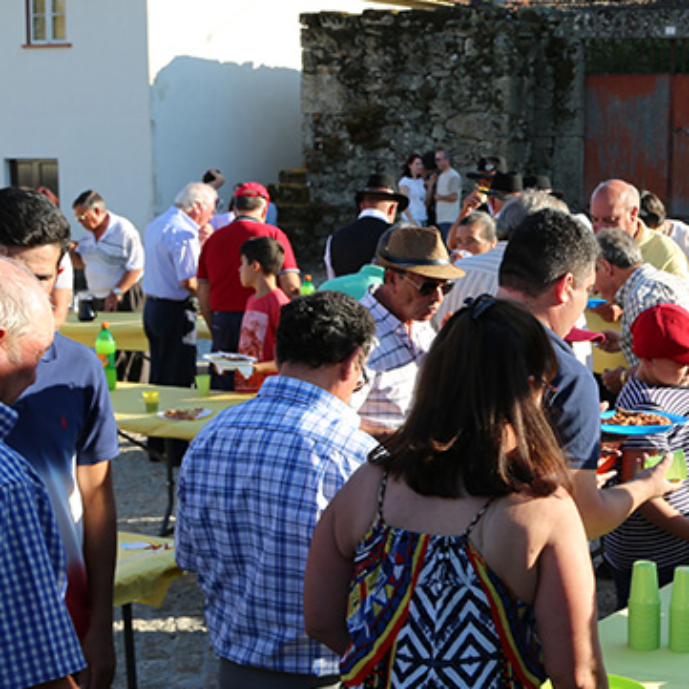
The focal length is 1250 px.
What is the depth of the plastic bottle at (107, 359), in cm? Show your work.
Opposite edges: (107, 322), (108, 385)
Actual size ≈ 35.8 cm
Size in the image = √((108 − 107)² + (385 − 322)²) = 63 px
Distance = focal length × actual size / size in the image = 1250 × 35.8 / 63 = 710.3 cm
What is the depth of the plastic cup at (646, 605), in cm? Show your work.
Opposite edges: (644, 560), (643, 651)
Actual size ≈ 23.1 cm
Size in the image = √((644 − 643)² + (651 − 560)²) = 91 px
Distance = focal length × actual size / size in the image = 1250 × 23.1 / 91 = 317.3 cm
